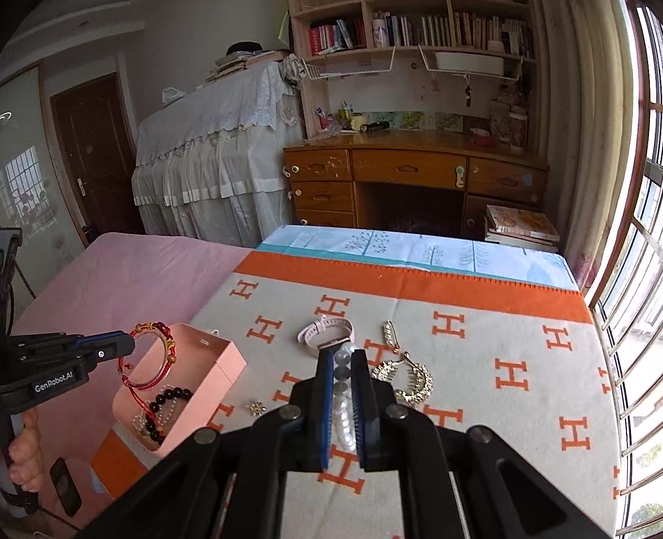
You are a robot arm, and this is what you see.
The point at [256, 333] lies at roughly 0.391 metres from the camera.
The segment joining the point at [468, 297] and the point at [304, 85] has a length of 1.389 metres.
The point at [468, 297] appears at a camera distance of 0.387 metres.
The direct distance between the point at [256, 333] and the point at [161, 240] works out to 0.957 metres.
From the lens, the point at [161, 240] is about 1.058 metres away.
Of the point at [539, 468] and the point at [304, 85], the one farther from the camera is the point at [304, 85].
